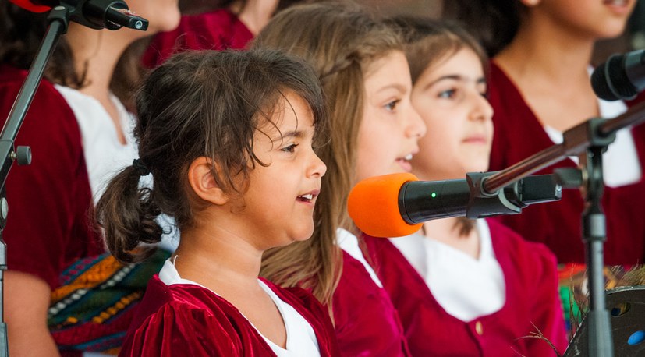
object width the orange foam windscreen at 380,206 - 0.07 meters
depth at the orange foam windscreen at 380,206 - 1.60 meters
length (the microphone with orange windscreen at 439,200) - 0.24 meters
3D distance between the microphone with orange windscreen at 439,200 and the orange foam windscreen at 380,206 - 0.08 meters
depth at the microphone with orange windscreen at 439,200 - 1.54 meters
